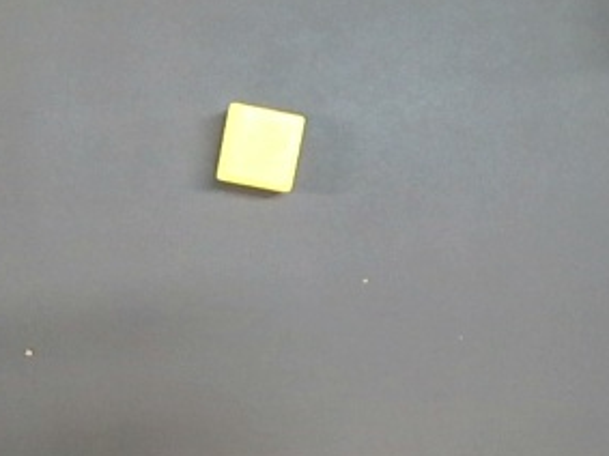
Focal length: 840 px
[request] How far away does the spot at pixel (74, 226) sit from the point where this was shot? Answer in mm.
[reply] 579mm.
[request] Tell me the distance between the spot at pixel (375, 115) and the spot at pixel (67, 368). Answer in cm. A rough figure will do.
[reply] 28cm.
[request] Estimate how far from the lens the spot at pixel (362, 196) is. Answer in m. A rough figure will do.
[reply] 0.60m.
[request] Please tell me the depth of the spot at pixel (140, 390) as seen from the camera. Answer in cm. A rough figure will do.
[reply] 59cm.
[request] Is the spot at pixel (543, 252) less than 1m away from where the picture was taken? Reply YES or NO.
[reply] YES.
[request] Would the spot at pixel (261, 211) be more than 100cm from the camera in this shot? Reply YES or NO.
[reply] NO.
